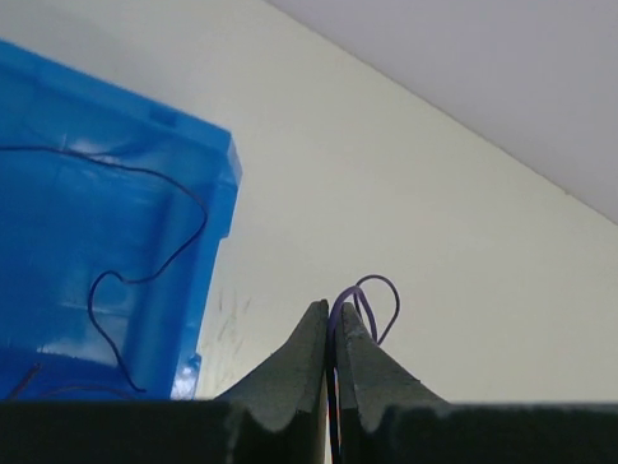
Depth estimate for point <456, 171>, please. Answer in metres.
Answer: 0.500 m
Is point <80, 250> less than 0.18 m out from the lens? Write 1 for yes and 0 for no.
Answer: 0
I need to know which of point <68, 290> and point <49, 446> is farther from the camera.
Answer: point <68, 290>
Assess if point <87, 326> is at a larger distance from the camera than point <259, 253>. Write 1 for yes and 0 for no.
Answer: 0
Using depth, how far is point <80, 250> from point <49, 446> (metres)?
Answer: 0.293 m
